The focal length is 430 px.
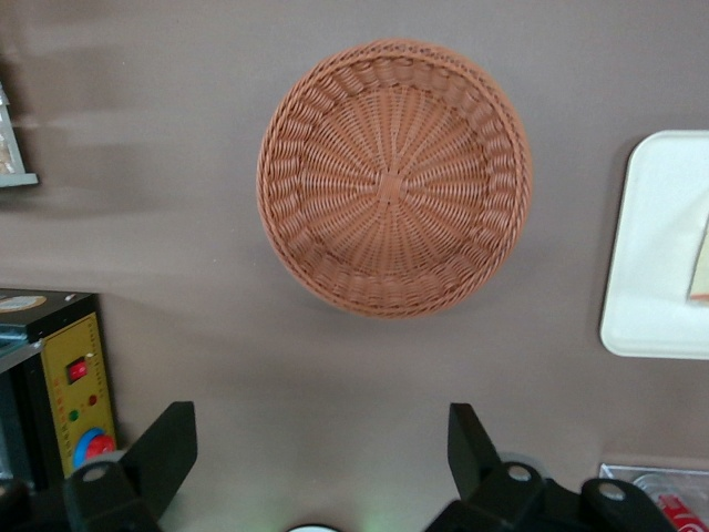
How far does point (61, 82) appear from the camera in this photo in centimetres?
51.7

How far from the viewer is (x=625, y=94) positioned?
46.3 centimetres

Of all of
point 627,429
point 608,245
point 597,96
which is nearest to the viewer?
point 597,96

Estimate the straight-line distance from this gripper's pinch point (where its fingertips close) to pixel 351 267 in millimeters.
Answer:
367

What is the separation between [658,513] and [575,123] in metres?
0.475

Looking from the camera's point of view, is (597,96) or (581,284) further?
(581,284)

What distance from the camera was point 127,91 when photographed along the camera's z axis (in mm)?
512

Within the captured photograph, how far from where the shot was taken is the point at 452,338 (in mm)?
556

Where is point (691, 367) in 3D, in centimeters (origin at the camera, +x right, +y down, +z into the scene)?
(42.0, 12.0, 53.6)

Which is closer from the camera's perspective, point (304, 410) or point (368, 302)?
point (368, 302)

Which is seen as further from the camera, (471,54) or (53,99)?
(53,99)

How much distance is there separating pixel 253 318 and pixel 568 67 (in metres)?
0.479

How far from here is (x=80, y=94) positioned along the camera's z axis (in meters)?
0.519

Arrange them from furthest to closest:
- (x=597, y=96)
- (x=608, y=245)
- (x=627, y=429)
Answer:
1. (x=627, y=429)
2. (x=608, y=245)
3. (x=597, y=96)

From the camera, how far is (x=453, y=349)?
56.0cm

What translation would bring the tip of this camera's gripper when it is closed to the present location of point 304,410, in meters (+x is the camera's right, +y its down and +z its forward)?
(-0.063, 0.144, 0.443)

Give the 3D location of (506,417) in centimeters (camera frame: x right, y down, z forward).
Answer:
(20.2, 19.7, 57.9)

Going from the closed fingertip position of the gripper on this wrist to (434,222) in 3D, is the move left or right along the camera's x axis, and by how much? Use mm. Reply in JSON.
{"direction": "right", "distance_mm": 103}

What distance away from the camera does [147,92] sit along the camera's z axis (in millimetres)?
510

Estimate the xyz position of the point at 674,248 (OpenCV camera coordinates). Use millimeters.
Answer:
(369, -27, 498)

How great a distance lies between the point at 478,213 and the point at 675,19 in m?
0.273

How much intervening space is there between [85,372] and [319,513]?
15.44 inches

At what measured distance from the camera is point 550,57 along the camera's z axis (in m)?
0.460

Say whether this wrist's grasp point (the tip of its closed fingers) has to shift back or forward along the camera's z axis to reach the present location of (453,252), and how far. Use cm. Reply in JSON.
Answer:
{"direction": "forward", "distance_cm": 34.3}

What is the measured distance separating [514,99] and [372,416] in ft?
1.440

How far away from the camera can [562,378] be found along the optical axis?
0.556 m

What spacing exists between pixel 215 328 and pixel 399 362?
0.254 m
